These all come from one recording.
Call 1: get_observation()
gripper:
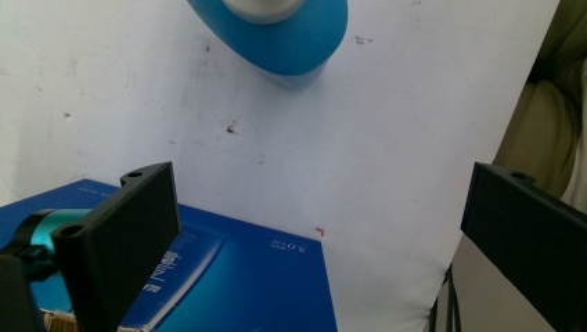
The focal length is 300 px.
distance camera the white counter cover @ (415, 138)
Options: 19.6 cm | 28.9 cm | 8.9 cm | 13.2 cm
28.9 cm
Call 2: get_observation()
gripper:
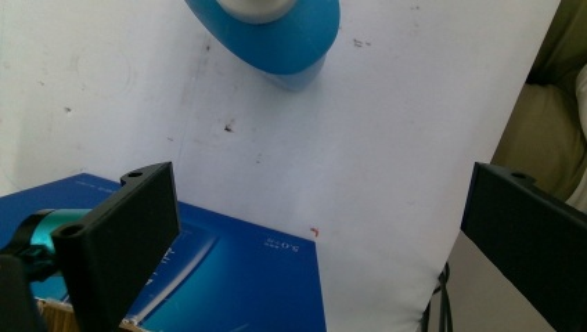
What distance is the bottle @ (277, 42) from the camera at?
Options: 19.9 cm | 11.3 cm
11.3 cm
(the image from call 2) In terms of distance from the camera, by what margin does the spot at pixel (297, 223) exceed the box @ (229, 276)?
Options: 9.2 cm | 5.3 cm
9.2 cm
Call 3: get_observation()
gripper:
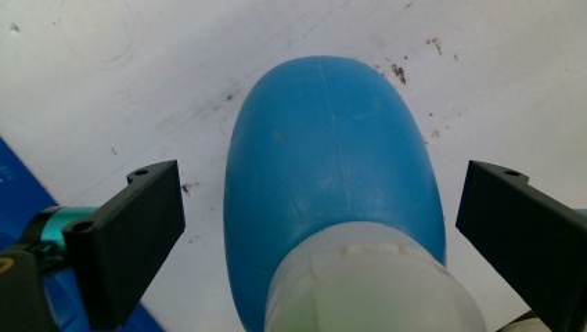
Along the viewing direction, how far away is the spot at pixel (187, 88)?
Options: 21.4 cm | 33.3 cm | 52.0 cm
21.4 cm
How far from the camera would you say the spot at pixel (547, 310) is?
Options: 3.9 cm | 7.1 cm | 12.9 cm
7.1 cm
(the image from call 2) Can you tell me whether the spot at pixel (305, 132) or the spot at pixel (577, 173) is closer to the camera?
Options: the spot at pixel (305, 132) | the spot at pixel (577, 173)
the spot at pixel (305, 132)
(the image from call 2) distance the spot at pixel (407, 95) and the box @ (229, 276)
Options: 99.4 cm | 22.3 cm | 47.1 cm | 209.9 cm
22.3 cm
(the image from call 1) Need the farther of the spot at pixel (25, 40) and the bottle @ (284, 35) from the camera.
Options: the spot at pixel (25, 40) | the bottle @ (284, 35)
the spot at pixel (25, 40)
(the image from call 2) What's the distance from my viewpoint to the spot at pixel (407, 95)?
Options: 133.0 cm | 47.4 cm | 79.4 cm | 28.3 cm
28.3 cm
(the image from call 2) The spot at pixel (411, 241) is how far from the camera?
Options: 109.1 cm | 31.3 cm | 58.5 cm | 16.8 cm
31.3 cm
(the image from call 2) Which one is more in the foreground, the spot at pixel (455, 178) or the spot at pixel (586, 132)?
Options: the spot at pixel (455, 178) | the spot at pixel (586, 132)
the spot at pixel (455, 178)
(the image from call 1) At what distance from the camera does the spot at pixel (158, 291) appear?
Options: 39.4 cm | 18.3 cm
18.3 cm
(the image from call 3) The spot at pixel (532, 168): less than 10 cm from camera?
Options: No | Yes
No
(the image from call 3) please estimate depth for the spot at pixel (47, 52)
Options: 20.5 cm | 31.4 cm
20.5 cm
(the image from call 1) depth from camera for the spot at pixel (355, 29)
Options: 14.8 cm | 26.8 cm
26.8 cm
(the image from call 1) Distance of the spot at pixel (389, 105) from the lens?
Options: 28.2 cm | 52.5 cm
28.2 cm
